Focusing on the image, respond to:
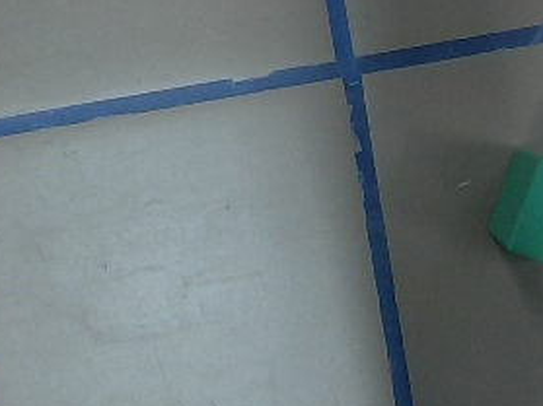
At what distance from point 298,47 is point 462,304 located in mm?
172

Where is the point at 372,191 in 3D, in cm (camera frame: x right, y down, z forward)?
(5.6, -0.7, 50.1)

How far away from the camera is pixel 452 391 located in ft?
1.74

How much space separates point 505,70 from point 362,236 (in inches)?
4.69

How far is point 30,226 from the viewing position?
510mm

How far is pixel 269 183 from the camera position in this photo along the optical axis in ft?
1.64

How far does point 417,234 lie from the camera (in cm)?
50.7

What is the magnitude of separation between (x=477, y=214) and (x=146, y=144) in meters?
0.19

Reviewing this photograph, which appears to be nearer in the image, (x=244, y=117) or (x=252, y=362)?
(x=244, y=117)

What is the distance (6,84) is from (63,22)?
4.6 centimetres

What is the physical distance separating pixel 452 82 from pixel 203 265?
17.0 centimetres

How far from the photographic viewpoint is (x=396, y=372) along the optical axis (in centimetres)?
52.7

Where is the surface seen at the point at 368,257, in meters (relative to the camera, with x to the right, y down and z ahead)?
(0.054, 0.030, 0.511)

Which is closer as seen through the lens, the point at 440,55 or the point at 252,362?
the point at 440,55

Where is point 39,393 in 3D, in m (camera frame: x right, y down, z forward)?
(-0.133, 0.109, 0.535)

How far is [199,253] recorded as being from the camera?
1.679ft

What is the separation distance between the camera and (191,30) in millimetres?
481

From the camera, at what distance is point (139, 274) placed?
51.6cm

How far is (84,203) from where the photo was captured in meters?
0.51

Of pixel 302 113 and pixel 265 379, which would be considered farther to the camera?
pixel 265 379

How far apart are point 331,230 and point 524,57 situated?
5.54 inches
